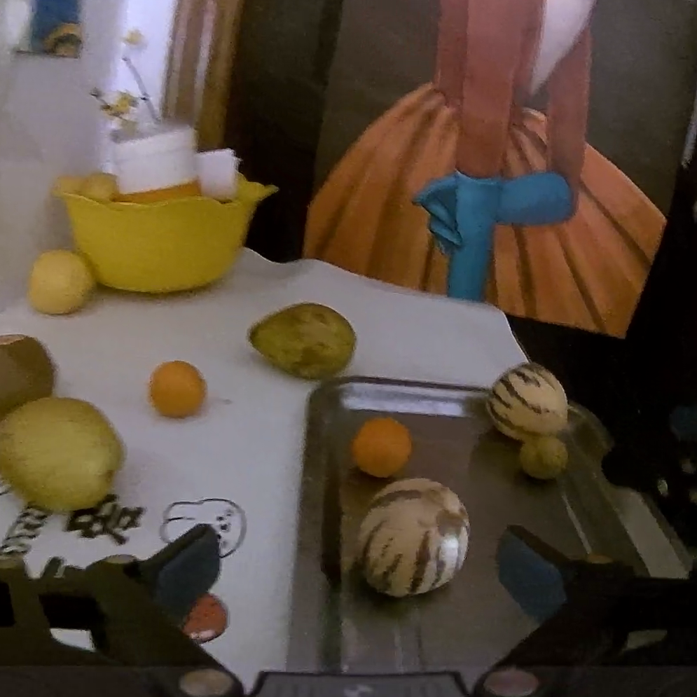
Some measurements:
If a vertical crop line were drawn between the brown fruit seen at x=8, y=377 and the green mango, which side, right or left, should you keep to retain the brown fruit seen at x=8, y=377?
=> left
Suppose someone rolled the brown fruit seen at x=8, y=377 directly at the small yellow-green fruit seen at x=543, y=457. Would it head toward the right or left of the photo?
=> right
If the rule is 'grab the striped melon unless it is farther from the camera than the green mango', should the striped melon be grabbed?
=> yes
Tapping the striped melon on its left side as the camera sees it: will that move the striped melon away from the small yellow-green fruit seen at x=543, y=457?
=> no
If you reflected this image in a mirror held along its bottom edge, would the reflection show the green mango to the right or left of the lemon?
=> right
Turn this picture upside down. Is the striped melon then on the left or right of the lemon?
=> left
